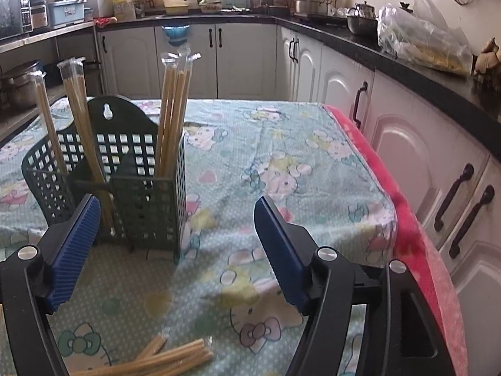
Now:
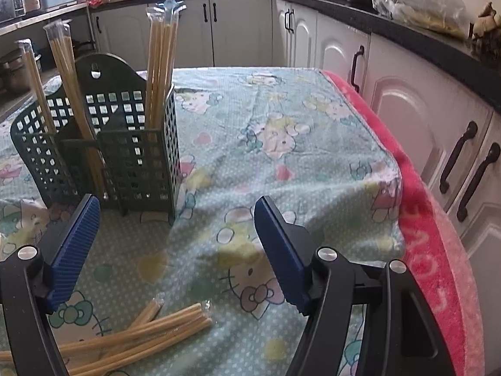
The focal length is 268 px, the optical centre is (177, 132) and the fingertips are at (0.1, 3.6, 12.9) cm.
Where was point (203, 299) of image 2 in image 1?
[206, 335]
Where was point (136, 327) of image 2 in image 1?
[143, 358]
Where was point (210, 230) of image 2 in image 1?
[214, 270]
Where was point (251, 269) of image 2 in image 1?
[251, 309]
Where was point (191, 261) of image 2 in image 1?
[195, 300]
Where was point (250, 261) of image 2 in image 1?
[250, 302]
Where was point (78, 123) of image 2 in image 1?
[90, 164]
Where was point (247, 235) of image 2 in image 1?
[248, 278]
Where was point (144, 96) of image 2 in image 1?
[155, 140]
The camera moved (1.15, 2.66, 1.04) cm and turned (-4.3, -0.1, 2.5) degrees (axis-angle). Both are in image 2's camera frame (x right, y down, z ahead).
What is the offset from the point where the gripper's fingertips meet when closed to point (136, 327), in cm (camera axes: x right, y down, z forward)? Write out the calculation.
In image 1: (143, 358)
Lens distortion: too large to triangulate
Estimated depth: about 16.7 cm
Right of the camera: about -3.2 cm
Down from the camera: about 15.2 cm
From the fingertips = (right, down, depth) - fingertips = (-3.2, 15.2, 16.7) - (0.1, 3.6, 12.9) = (-3.3, 11.6, 3.8) cm
Would closing now pinch that exact spot? no
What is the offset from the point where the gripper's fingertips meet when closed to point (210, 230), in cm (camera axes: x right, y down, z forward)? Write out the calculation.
In image 1: (214, 270)
Lens distortion: too large to triangulate
Estimated depth: about 24.6 cm
Right of the camera: about 3.3 cm
Down from the camera: about 9.4 cm
From the fingertips = (right, down, depth) - fingertips = (3.3, 9.4, 24.6) - (0.1, 3.6, 12.9) = (3.2, 5.8, 11.7) cm
Would closing now pinch that exact spot? no
